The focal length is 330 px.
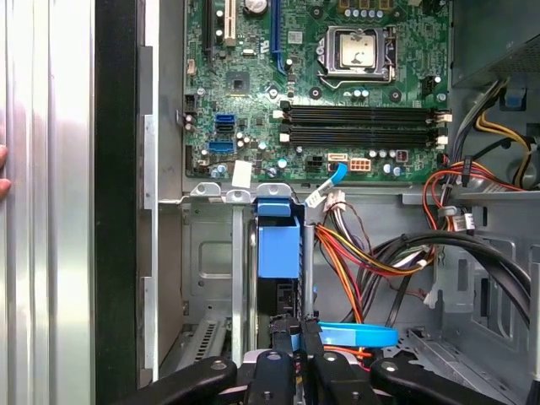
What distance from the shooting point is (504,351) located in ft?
0.798

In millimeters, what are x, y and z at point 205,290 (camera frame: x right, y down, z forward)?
(-64, 83, 330)

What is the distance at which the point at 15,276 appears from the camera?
32.6 centimetres

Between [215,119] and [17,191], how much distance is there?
21.0cm

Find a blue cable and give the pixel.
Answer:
(359, 335)

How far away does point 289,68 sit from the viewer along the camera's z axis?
1.029 feet

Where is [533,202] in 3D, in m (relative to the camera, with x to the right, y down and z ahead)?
(0.175, -0.002, 0.219)

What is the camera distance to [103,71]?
15.3 cm

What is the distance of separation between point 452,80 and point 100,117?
32.2cm

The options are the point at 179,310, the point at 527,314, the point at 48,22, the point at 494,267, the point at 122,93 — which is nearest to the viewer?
the point at 122,93

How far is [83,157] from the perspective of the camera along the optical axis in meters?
0.327

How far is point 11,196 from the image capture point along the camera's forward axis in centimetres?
32.5

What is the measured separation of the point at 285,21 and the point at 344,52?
0.208 ft

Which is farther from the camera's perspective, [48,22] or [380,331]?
[48,22]

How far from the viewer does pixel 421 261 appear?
0.274 metres

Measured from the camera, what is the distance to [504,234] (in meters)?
0.246

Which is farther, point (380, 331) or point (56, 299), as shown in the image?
point (56, 299)

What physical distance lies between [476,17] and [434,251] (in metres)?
0.211
